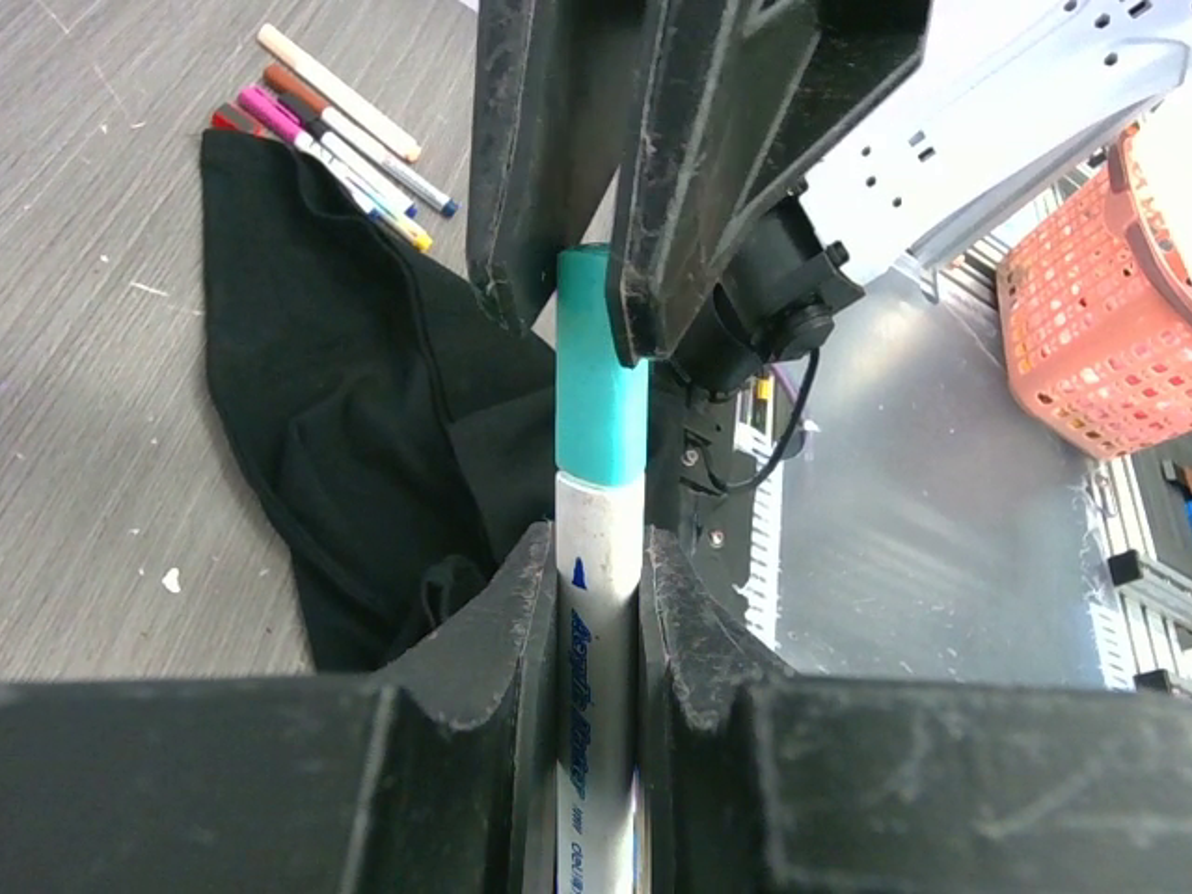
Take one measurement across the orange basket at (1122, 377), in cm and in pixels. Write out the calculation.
True size: about 24.5 cm
Edge pixels: (1047, 220), (1171, 437)
Apparent size = sqrt((1171 - 1047)^2 + (437 - 220)^2) = 250 px
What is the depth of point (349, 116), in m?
0.515
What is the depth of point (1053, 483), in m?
0.745
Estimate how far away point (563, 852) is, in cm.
12.2
